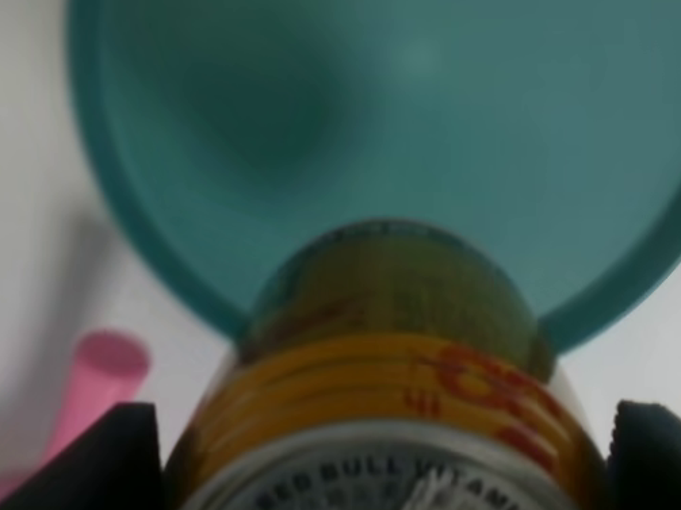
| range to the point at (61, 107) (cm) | 27.4 |
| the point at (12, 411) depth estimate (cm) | 29.3 |
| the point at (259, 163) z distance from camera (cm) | 27.9 |
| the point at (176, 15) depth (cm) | 26.8 |
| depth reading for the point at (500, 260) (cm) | 29.0 |
